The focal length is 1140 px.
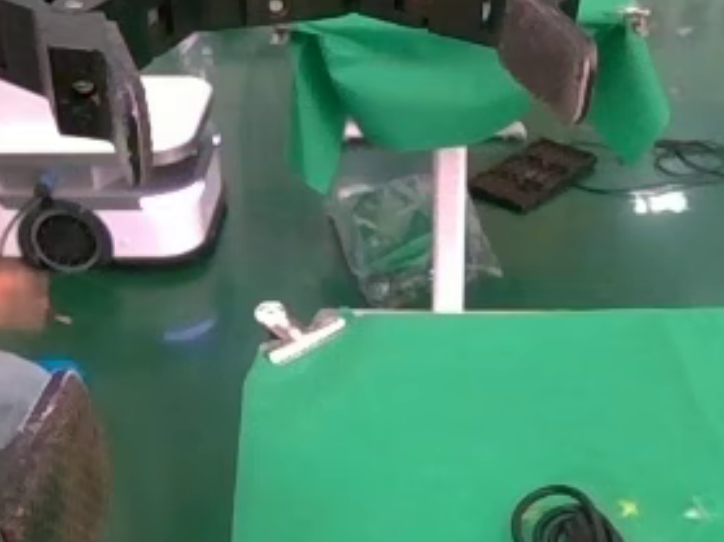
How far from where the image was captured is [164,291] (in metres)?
2.394

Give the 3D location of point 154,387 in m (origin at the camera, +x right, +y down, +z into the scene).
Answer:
(-0.385, 0.219, 2.109)

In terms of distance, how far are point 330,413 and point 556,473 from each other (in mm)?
170

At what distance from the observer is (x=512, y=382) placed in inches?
33.24

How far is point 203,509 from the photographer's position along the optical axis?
71.88 inches

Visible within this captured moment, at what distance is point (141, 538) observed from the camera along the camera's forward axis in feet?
5.789

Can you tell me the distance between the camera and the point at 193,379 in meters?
2.131

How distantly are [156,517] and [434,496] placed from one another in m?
1.160

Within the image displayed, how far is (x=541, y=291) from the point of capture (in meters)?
2.232

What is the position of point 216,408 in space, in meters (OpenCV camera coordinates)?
(-0.263, 0.251, 2.057)

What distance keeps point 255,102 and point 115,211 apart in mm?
963

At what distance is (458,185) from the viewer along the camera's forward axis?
1966 mm

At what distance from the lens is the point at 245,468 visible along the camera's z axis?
0.765 meters

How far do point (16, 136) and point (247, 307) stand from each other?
1.886ft

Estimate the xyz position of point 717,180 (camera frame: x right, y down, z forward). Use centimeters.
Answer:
(79.8, -20.2, 253.1)

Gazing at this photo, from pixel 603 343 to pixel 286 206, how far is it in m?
1.885

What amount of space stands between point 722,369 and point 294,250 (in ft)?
5.751

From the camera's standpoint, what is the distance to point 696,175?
2.574 metres
